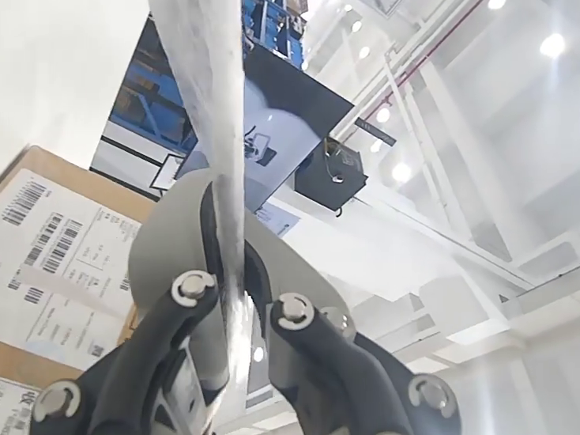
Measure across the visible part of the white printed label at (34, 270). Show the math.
Actual span ≈ 9.4 cm
Endpoints: (6, 342), (67, 189)
Span in the image = sqrt((67 - 6)^2 + (342 - 189)^2) = 165 px
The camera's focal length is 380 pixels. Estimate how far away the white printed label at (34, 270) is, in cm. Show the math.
Distance from the camera = focal length * actual span / span in the image = 380 * 9.4 / 165 = 21.6 cm
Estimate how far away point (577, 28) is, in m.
3.79
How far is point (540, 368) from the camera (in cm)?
400.9
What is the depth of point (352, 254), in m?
4.73
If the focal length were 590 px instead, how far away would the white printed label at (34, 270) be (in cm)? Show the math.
Distance from the camera = focal length * actual span / span in the image = 590 * 9.4 / 165 = 33.6 cm
